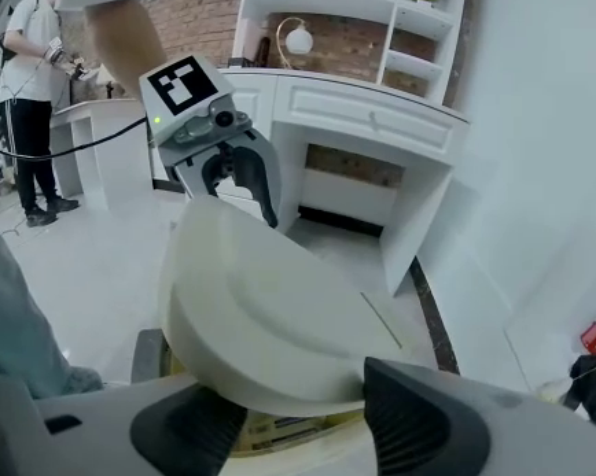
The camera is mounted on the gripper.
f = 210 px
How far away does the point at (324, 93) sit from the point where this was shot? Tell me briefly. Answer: About 56.7 cm.
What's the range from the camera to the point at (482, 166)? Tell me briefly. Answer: Close to 60.4 cm.
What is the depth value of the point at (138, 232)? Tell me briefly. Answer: Looks like 111.4 cm.
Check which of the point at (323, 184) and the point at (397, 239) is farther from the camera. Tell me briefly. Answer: Farther: the point at (323, 184)
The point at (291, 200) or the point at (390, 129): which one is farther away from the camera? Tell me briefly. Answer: Looks like the point at (291, 200).
